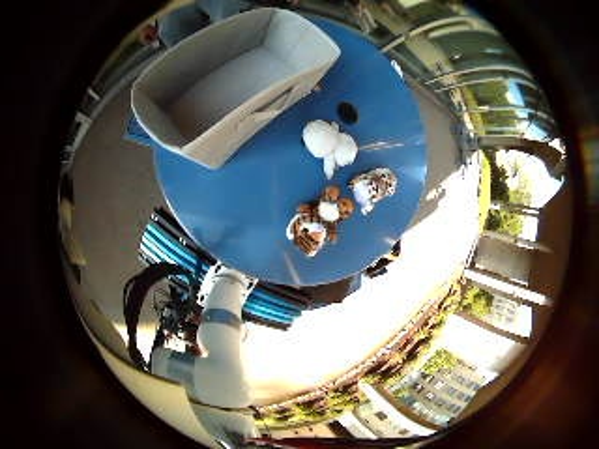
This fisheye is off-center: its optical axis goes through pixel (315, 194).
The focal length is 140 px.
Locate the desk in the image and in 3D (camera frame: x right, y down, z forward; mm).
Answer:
[244, 206], at (-159, 0, 305)

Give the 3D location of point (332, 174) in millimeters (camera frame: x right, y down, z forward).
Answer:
(47, -80, 347)

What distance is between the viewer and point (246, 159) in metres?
0.291

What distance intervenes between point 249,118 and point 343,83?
14.08 inches

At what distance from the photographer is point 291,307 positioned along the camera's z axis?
0.443 meters

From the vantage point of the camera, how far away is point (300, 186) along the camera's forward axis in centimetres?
35.1

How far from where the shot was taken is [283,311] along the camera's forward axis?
1.401 ft

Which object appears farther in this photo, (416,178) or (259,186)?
(416,178)

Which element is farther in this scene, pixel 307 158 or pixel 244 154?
pixel 307 158

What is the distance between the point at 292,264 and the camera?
37.3 cm

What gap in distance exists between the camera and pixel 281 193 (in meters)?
0.335

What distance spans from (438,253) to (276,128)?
4721 millimetres

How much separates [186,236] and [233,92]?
1.265 ft

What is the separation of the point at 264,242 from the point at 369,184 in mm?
305

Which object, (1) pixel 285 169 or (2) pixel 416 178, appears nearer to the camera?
(1) pixel 285 169

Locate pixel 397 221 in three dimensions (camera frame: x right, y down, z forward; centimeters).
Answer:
(35.4, 6.2, 53.5)

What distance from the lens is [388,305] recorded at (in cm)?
217.2

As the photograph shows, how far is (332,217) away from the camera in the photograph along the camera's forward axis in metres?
0.327

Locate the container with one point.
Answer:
[234, 79]
